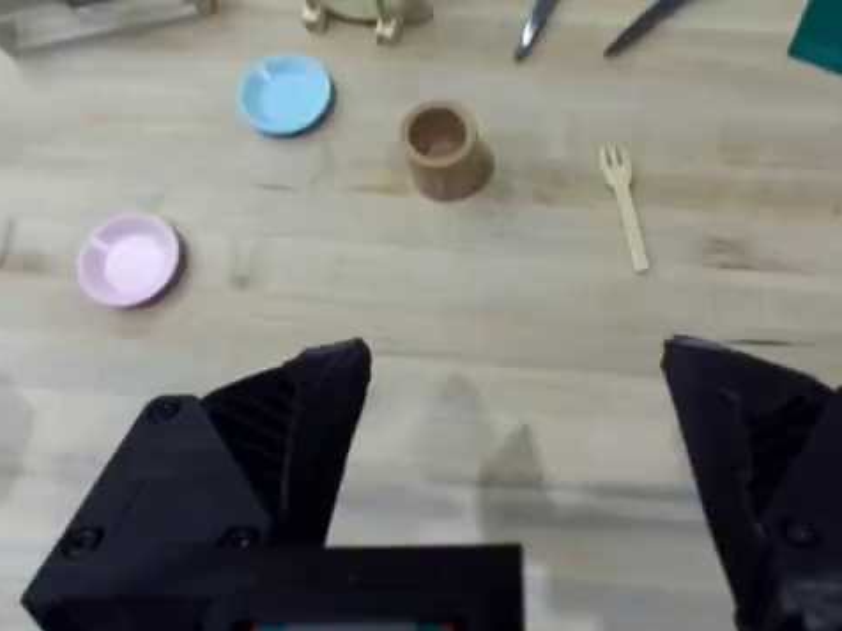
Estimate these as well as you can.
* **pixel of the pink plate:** (130, 260)
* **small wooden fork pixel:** (625, 202)
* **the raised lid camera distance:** No raised lid visible.
